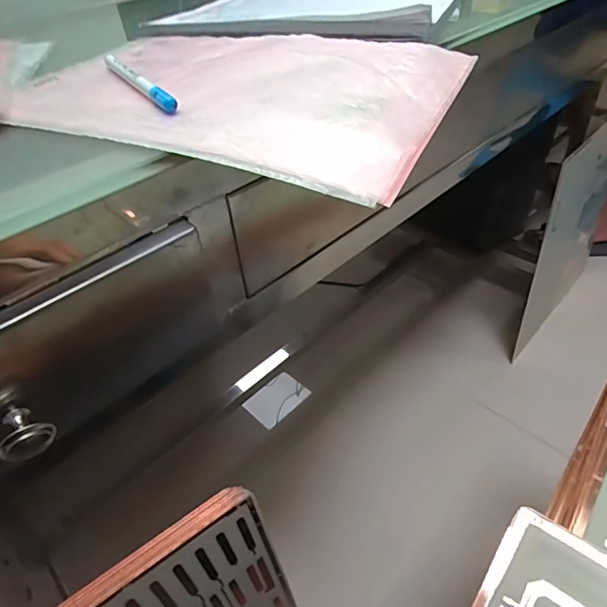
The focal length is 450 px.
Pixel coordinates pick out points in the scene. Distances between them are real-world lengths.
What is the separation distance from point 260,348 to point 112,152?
0.70 m

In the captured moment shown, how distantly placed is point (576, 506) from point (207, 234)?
0.32m

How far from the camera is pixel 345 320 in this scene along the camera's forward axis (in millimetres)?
1057

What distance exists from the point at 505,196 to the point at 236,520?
37.12 inches

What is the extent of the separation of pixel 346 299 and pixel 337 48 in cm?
76.6

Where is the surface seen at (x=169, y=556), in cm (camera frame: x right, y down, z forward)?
(-10.2, 19.1, 33.7)

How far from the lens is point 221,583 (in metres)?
0.39

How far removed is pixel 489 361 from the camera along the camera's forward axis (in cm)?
101.3

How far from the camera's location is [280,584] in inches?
18.01

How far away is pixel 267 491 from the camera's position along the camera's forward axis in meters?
0.90

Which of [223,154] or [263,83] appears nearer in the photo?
[223,154]

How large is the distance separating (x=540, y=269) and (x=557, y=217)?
0.11 meters

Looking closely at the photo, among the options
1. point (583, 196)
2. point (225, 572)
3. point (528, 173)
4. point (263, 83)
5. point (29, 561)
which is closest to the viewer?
point (263, 83)

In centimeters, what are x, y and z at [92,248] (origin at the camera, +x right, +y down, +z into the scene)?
(-11.0, -2.9, 23.3)

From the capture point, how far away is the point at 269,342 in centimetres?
93.6

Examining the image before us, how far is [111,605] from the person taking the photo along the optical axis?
321mm

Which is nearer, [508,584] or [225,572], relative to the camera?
[508,584]

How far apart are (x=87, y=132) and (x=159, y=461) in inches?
27.45

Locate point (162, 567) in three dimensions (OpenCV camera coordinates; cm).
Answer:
(-10.7, 19.9, 33.7)

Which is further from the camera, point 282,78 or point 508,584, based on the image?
point 282,78

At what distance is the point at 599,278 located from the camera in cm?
139.0

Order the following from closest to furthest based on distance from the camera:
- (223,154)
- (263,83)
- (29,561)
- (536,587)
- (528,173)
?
(223,154), (536,587), (263,83), (29,561), (528,173)

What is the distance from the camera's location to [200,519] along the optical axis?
350 mm
